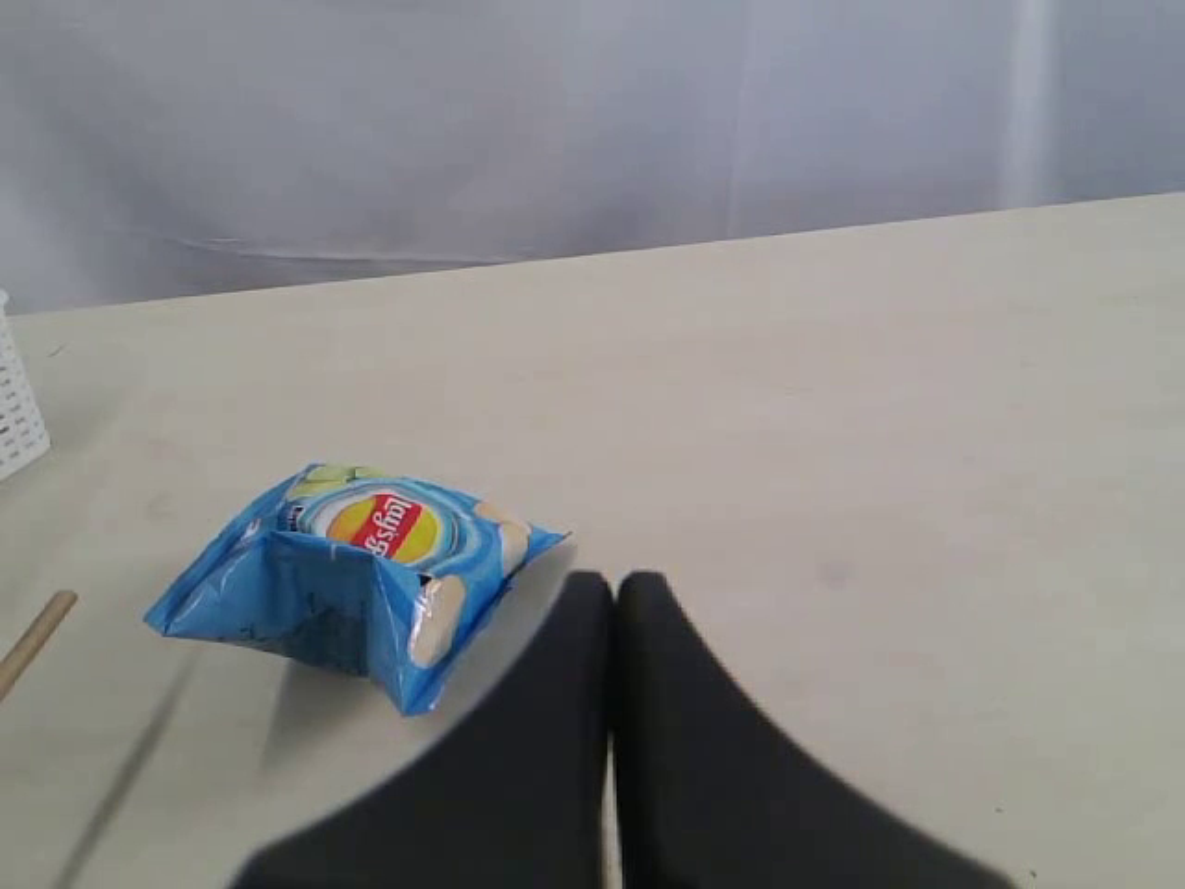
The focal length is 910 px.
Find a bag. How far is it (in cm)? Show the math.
Position in the image: (354, 576)
Edge pixels: (325, 667), (386, 478)
Size in the image = sqrt((386 - 325)^2 + (667 - 478)^2) = 199 px
Physical size: about 7.3 cm
Distance from the camera = focal length * physical size / size in the image = 910 * 7.3 / 199 = 33.4 cm
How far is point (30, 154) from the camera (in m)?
0.899
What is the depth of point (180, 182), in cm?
91.9
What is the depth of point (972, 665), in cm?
32.6
